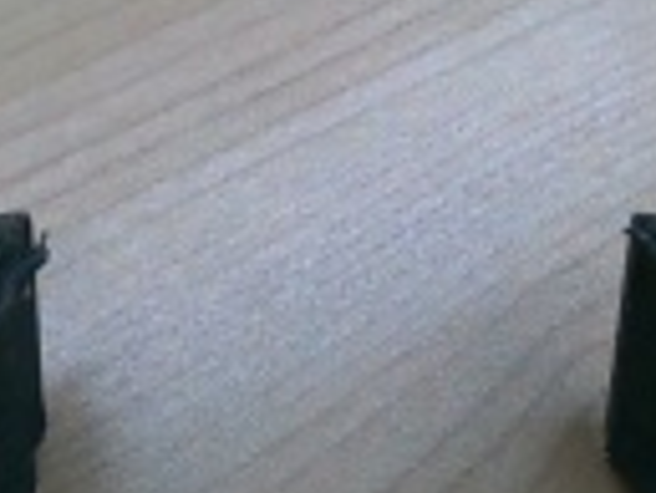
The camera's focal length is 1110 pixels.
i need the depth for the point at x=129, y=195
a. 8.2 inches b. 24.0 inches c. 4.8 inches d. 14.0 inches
c. 4.8 inches
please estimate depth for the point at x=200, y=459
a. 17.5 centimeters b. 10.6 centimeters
b. 10.6 centimeters
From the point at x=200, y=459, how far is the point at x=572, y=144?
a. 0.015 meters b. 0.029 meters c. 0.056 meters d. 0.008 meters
c. 0.056 meters
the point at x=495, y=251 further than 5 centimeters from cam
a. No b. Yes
b. Yes
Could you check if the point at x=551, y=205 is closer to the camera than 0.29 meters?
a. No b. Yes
b. Yes
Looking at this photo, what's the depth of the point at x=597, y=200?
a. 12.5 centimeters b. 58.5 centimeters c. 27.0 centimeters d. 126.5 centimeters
a. 12.5 centimeters
